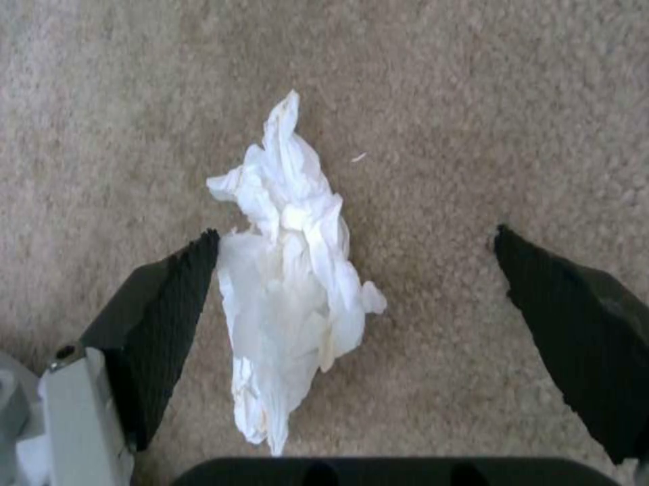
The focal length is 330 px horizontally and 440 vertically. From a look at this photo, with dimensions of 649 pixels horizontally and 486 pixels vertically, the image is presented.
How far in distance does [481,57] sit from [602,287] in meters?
0.07

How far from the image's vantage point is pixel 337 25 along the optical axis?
0.479 feet

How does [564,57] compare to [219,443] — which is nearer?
[564,57]

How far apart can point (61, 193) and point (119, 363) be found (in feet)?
0.72

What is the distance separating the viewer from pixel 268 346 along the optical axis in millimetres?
125

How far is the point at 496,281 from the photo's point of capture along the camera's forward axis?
4.72 inches

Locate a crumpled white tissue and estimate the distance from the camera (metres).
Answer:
(291, 271), 0.132 metres

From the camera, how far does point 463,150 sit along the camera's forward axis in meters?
0.12

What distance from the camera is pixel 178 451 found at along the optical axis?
18.1 centimetres

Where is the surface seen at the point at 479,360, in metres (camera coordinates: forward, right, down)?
(0.122, 0.057, 0.033)

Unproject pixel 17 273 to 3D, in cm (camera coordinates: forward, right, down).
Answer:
(24.9, -23.5, 1.7)

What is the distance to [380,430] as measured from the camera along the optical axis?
0.448ft

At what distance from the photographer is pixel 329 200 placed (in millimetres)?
128

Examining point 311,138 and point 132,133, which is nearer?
point 311,138

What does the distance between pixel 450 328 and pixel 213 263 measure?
3.65 inches

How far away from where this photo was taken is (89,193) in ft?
0.71

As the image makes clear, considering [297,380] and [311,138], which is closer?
[297,380]

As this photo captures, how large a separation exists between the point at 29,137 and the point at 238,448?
0.24 m
